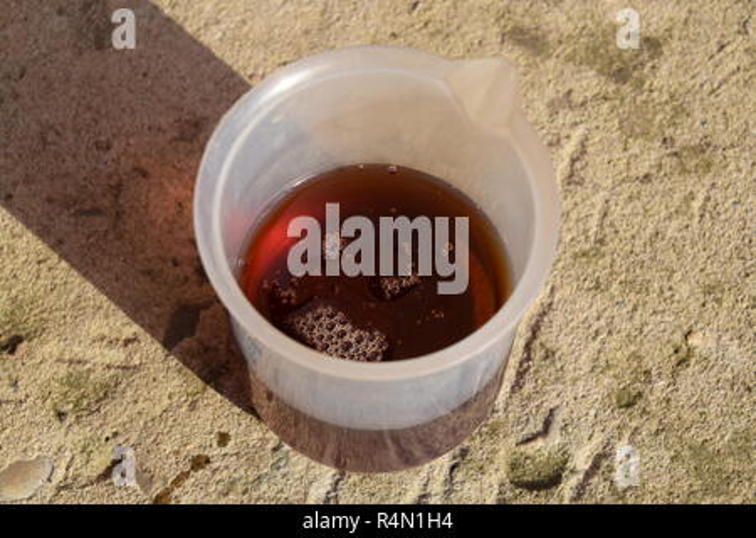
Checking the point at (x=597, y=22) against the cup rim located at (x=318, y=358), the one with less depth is the cup rim located at (x=318, y=358).
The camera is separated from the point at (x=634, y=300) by 52.6 centimeters.
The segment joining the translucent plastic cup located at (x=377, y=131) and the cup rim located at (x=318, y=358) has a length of 8.8 centimeters.
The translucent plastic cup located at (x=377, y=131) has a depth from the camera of 49.2 centimeters.
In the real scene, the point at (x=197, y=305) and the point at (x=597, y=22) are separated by 16.2 centimeters, point to point.
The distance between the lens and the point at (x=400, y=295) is 49.6 centimeters.
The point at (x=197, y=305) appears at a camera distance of 51.9 centimeters.
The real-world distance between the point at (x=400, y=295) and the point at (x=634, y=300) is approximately 7.8 centimeters.
